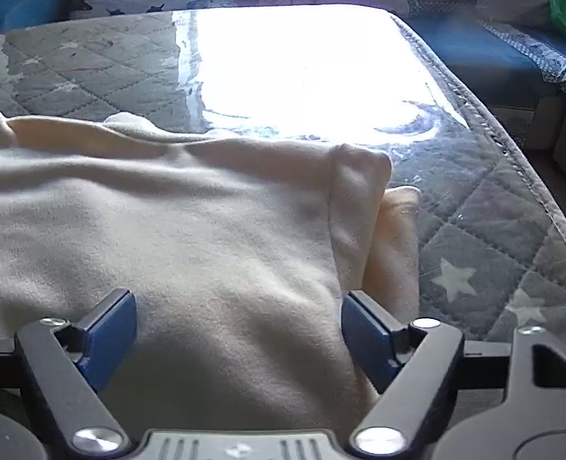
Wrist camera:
The z-distance from the camera to the point at <228, 4> is 1518 mm.
Comparing the point at <184, 314> with the point at <270, 125>, the object at greater depth is the point at <270, 125>.
The distance between the lens and the point at <424, 353> is 84 mm.
In this photo, of the point at <393, 147> and the point at <104, 26>, the one closer to the camera is the point at <393, 147>.
A straight line from the point at <270, 125> to the point at <334, 256> would be 150 mm long.
The range from the camera to the point at <334, 256> is 191 mm.
